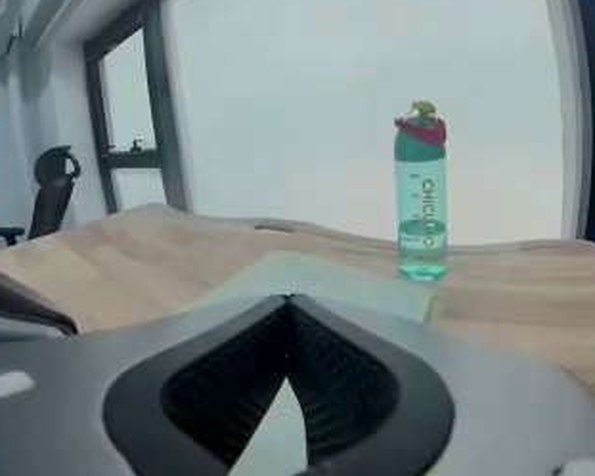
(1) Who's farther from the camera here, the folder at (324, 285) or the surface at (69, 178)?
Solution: surface at (69, 178)
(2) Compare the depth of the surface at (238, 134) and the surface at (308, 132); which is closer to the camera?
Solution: surface at (308, 132)
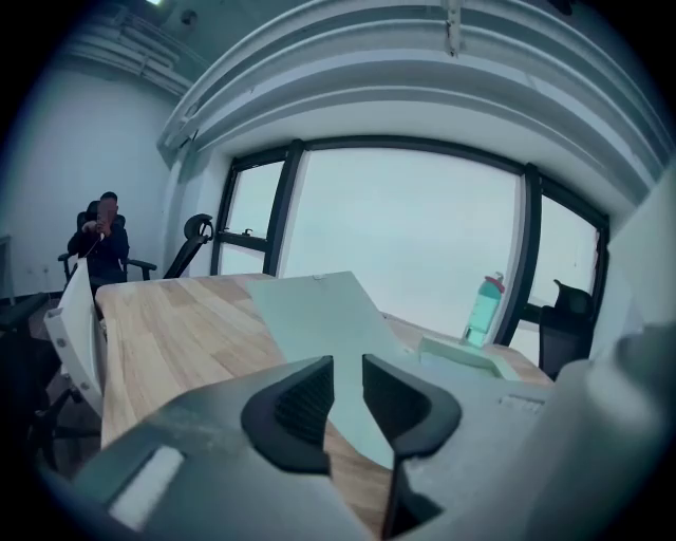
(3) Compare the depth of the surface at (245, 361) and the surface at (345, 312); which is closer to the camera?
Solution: surface at (245, 361)
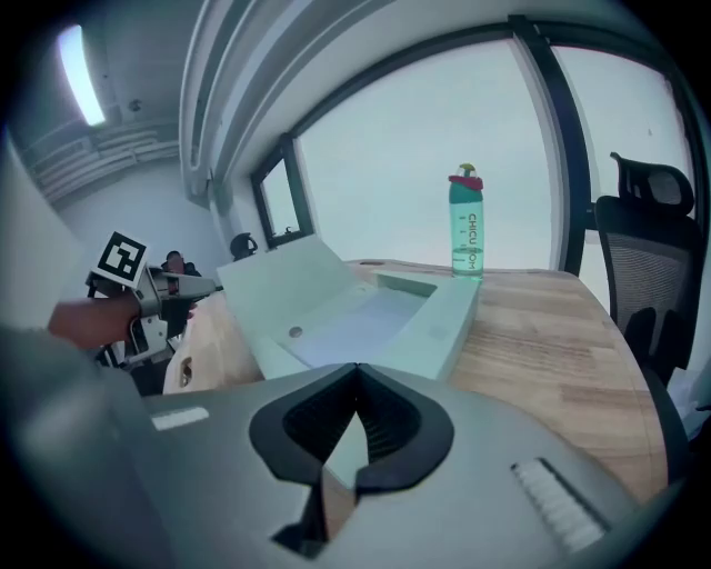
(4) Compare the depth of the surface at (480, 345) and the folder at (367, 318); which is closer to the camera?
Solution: surface at (480, 345)
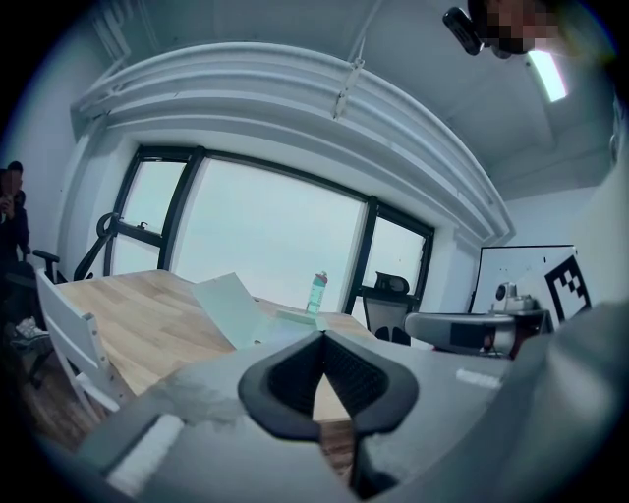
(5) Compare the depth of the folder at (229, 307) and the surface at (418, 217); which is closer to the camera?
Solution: folder at (229, 307)
